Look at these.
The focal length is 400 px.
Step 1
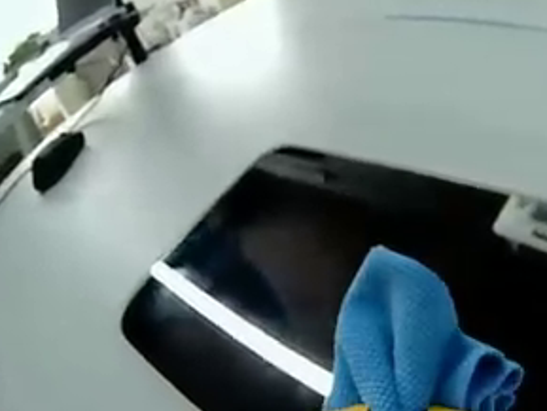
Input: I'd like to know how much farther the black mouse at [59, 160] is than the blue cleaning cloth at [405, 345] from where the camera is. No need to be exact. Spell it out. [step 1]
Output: Thirty-three centimetres.
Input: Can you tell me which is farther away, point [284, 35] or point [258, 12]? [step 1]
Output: Point [258, 12].
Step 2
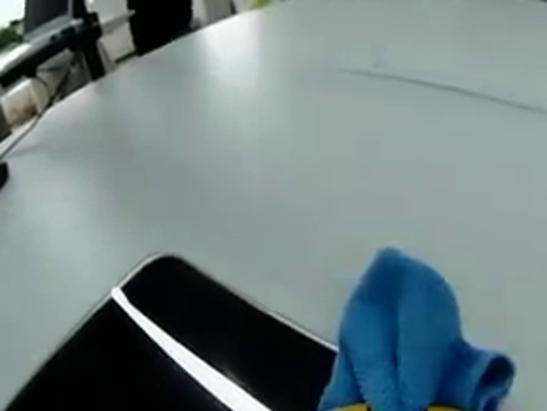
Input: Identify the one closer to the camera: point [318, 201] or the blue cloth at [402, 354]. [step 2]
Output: The blue cloth at [402, 354].
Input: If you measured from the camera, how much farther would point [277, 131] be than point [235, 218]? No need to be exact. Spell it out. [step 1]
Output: Seven centimetres.
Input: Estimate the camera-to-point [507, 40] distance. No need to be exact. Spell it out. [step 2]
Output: Forty-two centimetres.
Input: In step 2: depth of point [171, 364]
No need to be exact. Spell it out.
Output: Sixteen centimetres.
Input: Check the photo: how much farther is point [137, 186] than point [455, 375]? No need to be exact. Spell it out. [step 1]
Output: Twenty-three centimetres.
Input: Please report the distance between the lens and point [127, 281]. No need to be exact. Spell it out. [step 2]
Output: Twenty centimetres.
